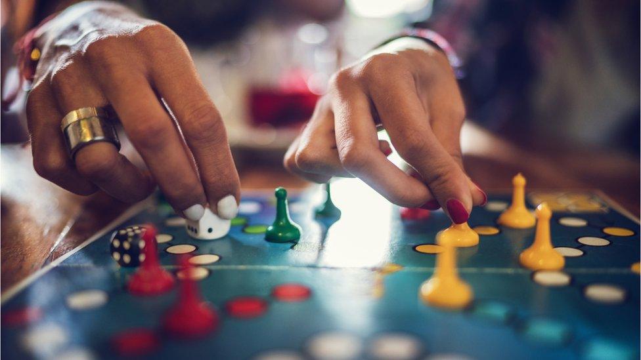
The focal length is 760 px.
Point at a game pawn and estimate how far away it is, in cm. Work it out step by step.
Pixel: (190, 309)
Opposite edges: (185, 255), (192, 337)
Apparent size = sqrt((192 - 185)^2 + (337 - 255)^2) = 82 px
True size ≈ 2.5 cm
Distance from the camera = focal length * true size / apparent size = 760 * 2.5 / 82 = 23.2 cm
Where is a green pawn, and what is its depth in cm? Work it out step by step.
Pixel: (282, 221)
Opposite edges: (281, 187), (283, 242)
Apparent size = sqrt((283 - 281)^2 + (242 - 187)^2) = 55 px
True size ≈ 2.3 cm
Distance from the camera = focal length * true size / apparent size = 760 * 2.3 / 55 = 31.8 cm
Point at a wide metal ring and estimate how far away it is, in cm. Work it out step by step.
Pixel: (89, 133)
Opposite edges: (64, 137), (115, 130)
Apparent size = sqrt((115 - 64)^2 + (137 - 130)^2) = 51 px
True size ≈ 2.0 cm
Distance from the camera = focal length * true size / apparent size = 760 * 2.0 / 51 = 29.8 cm
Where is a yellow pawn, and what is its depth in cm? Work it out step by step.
Pixel: (542, 246)
Opposite edges: (542, 269), (543, 202)
Apparent size = sqrt((543 - 542)^2 + (269 - 202)^2) = 67 px
True size ≈ 2.5 cm
Distance from the camera = focal length * true size / apparent size = 760 * 2.5 / 67 = 28.4 cm
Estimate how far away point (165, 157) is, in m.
0.29
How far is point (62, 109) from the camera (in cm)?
30.2
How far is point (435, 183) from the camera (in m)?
0.30
